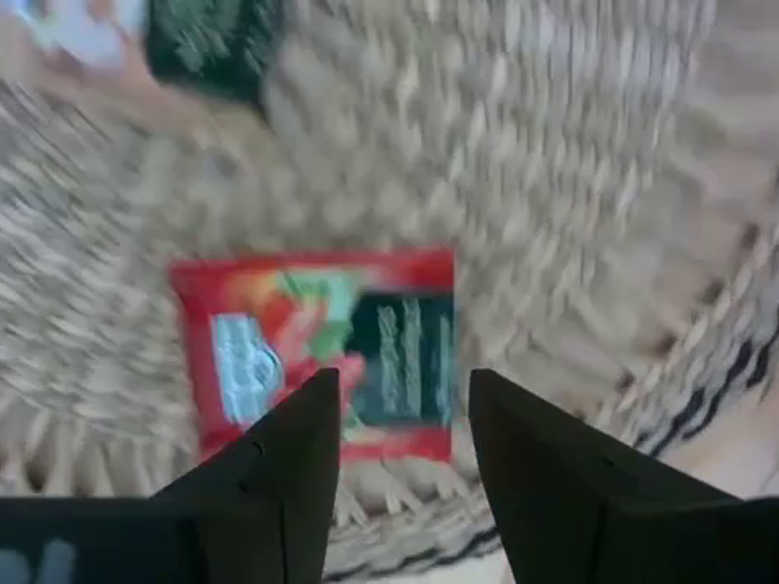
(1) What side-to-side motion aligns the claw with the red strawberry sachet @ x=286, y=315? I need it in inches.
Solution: left by 1.2 inches
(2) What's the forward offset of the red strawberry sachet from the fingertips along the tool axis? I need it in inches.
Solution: 1.5 inches
